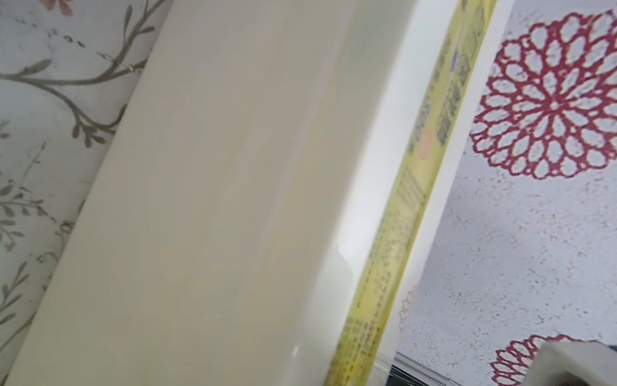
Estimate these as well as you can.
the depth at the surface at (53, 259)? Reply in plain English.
In this image, the depth of the surface at (53, 259) is roughly 11.4 centimetres.
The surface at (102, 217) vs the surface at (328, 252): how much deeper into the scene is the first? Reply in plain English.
In this image, the surface at (102, 217) is behind the surface at (328, 252) by roughly 3.5 centimetres.
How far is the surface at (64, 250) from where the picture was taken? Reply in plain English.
In camera coordinates, the surface at (64, 250) has a depth of 10.8 centimetres.
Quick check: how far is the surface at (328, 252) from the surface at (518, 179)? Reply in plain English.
The segment joining the surface at (328, 252) and the surface at (518, 179) has a length of 52.2 centimetres.
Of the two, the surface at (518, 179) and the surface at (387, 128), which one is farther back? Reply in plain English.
Of the surface at (518, 179) and the surface at (387, 128), the one with the larger depth is the surface at (518, 179).
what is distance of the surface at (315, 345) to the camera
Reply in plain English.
The distance between the lens and the surface at (315, 345) is 7.4 centimetres.
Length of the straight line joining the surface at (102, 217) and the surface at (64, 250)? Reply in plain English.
Between the surface at (102, 217) and the surface at (64, 250), the distance is 2.2 centimetres.
